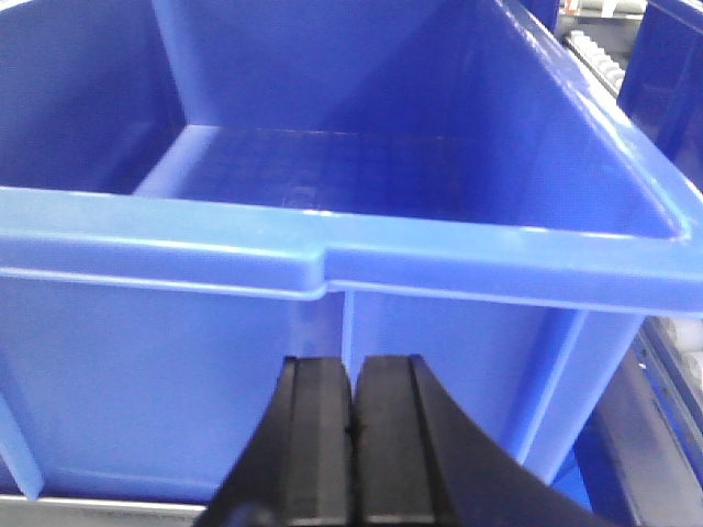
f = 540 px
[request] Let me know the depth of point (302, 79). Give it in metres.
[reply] 0.564
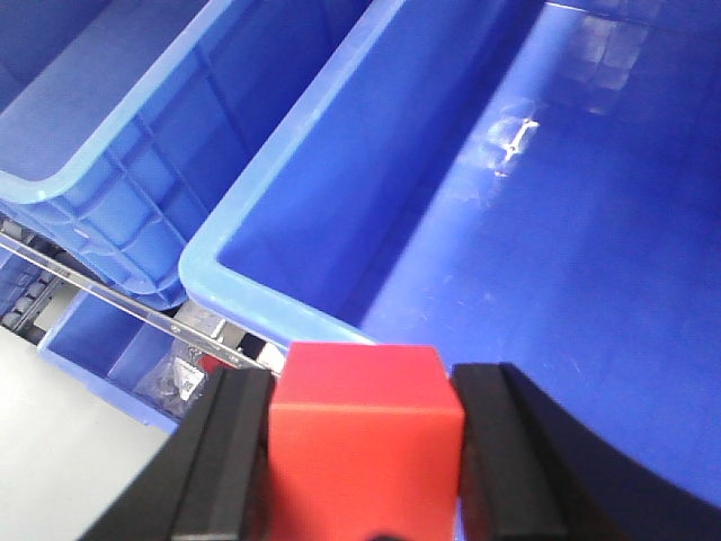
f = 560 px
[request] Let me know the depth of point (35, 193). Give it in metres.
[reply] 0.296
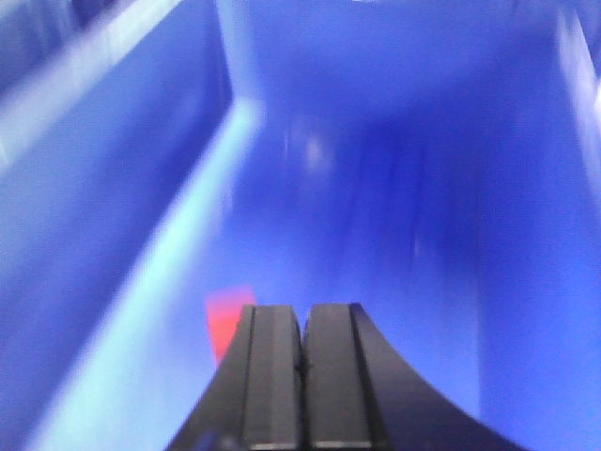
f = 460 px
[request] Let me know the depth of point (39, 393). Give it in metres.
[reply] 0.310
